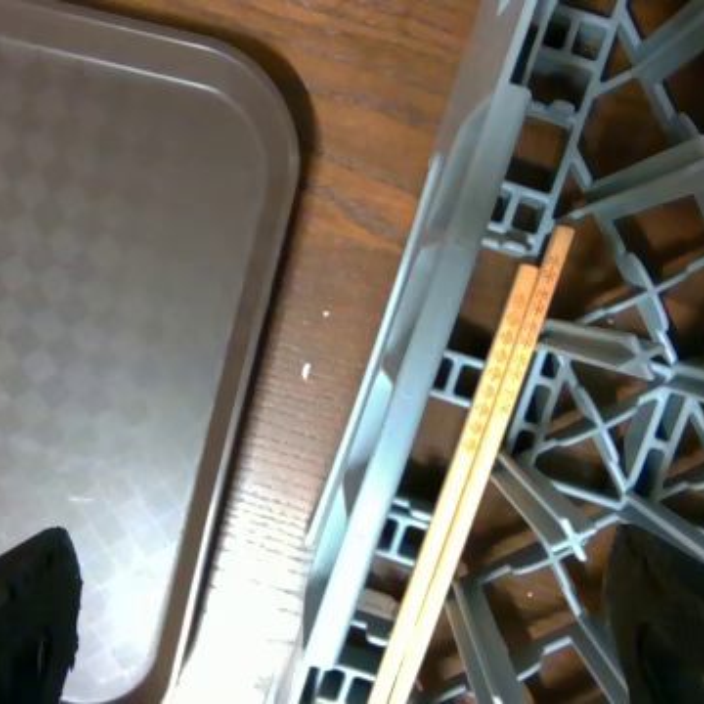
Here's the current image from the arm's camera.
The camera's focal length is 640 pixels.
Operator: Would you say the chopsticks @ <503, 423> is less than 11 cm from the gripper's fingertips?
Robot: No
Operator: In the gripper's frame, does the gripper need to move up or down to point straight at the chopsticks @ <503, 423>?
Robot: Down
